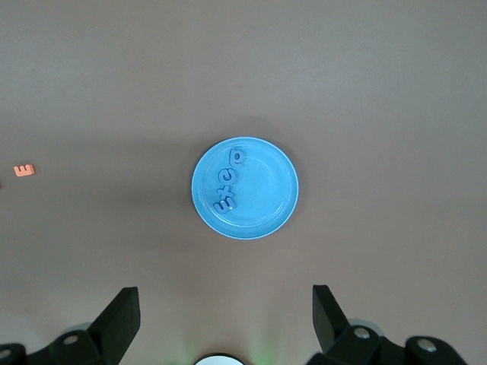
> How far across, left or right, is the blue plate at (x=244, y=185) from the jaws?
14 millimetres to the right
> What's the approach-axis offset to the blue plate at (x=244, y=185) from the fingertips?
approximately 402 millimetres
